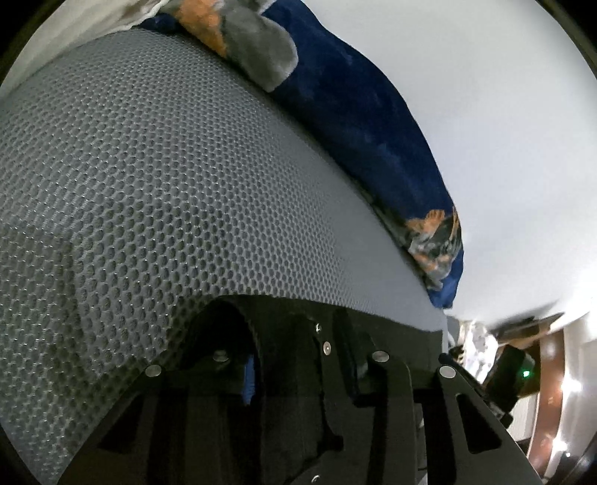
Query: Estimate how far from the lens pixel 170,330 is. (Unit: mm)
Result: about 86 mm
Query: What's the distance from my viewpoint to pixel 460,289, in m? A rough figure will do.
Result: about 0.73 m
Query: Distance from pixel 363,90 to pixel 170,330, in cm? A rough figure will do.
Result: about 23 cm
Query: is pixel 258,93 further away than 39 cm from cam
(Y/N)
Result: N
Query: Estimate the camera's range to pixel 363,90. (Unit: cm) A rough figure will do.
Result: about 17 cm
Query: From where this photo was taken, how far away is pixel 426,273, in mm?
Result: about 431 mm
